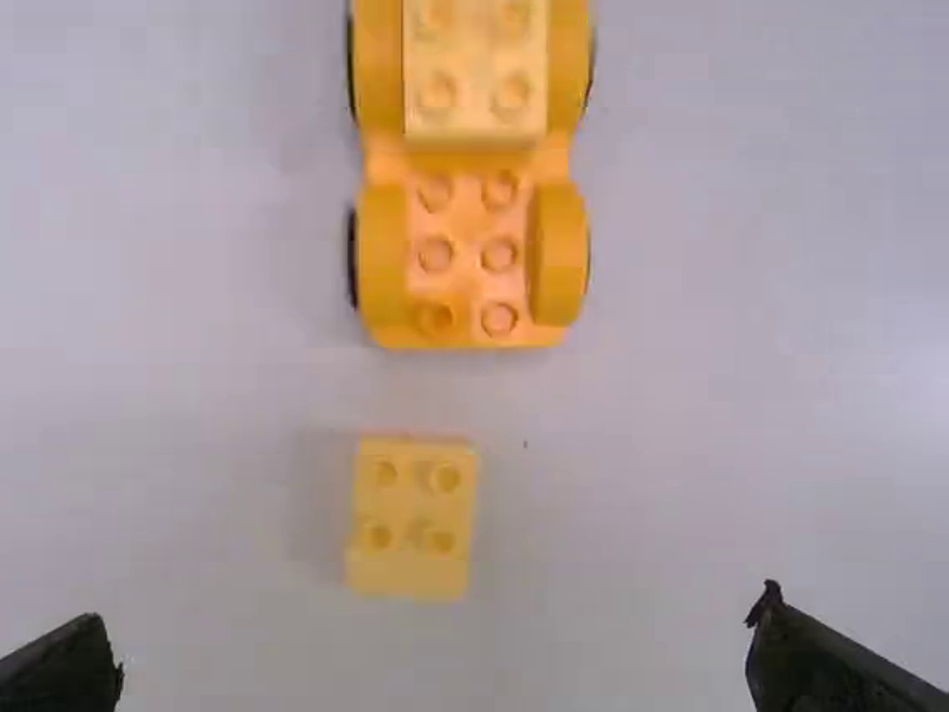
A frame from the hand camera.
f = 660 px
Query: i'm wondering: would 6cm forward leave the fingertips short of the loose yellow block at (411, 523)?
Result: Yep.
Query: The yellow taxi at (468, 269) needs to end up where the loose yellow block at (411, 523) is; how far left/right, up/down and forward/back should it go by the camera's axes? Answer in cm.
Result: Left: 1.5cm, down: 6.7cm and forward: 1.1cm.
